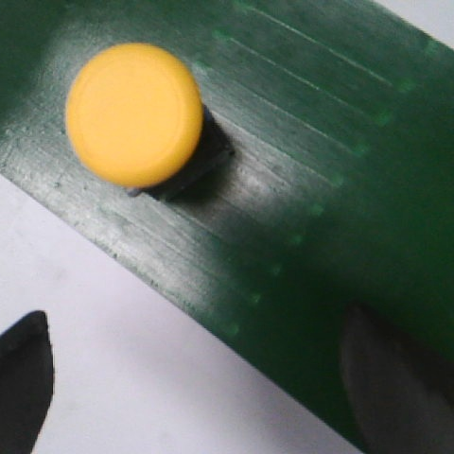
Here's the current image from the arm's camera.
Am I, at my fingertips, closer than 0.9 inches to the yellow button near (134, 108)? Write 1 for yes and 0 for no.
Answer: 0
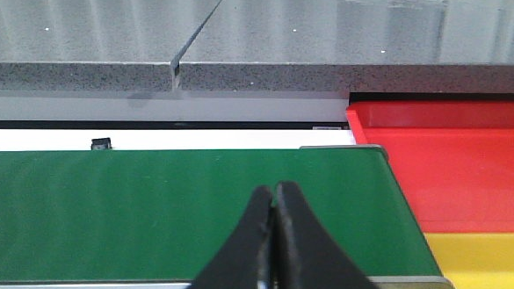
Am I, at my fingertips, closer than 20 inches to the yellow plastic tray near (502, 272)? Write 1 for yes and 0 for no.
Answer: 1
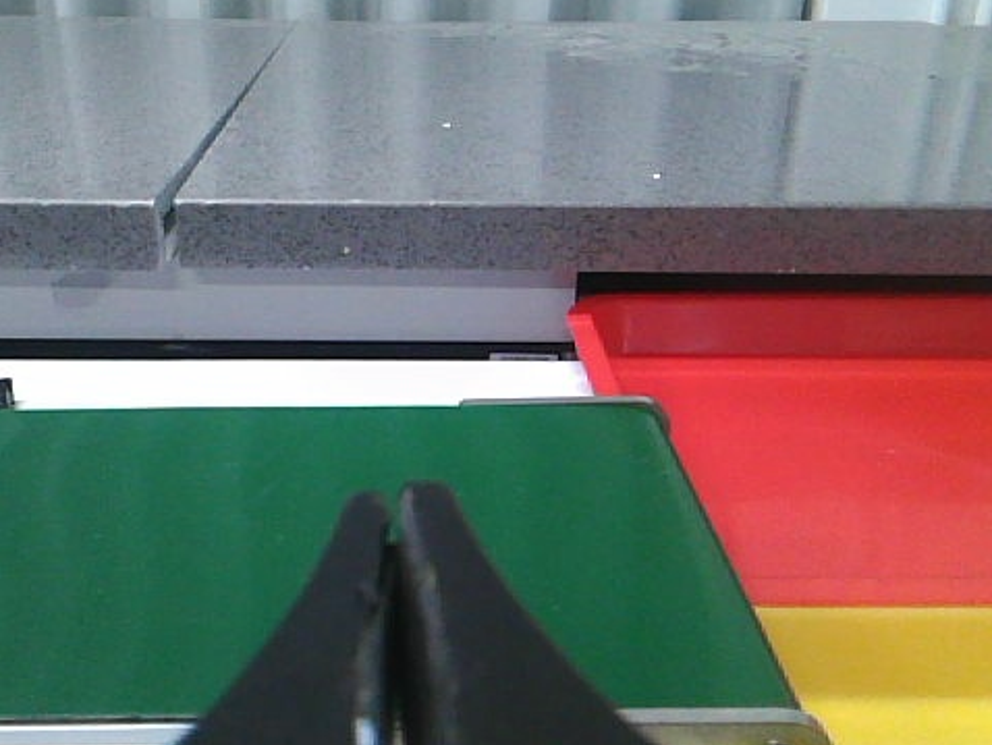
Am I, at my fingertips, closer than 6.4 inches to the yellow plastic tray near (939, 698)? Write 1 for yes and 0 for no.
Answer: 0
